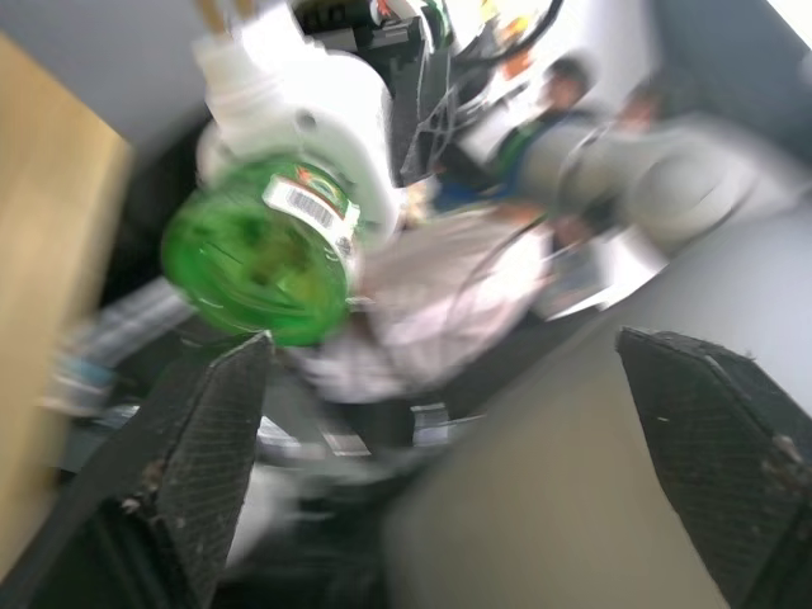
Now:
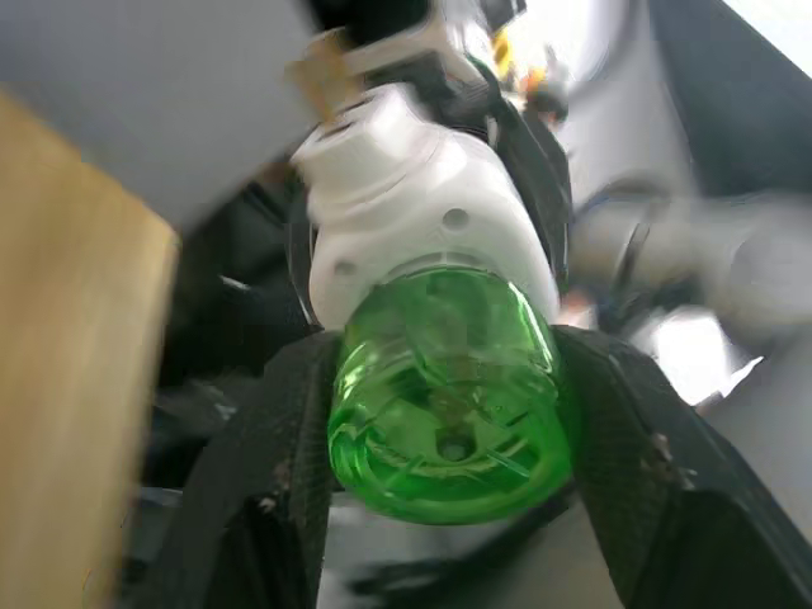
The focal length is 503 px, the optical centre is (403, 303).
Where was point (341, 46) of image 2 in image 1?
out of view
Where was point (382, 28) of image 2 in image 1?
out of view
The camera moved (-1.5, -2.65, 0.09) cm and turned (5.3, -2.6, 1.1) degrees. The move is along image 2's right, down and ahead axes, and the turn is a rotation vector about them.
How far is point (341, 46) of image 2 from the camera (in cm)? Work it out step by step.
Match in image 1: out of view, so can't triangulate
Depth by eye ~ 16.1 cm
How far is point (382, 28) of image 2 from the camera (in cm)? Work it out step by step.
Match in image 1: out of view, so can't triangulate
Depth by eye ~ 15.6 cm
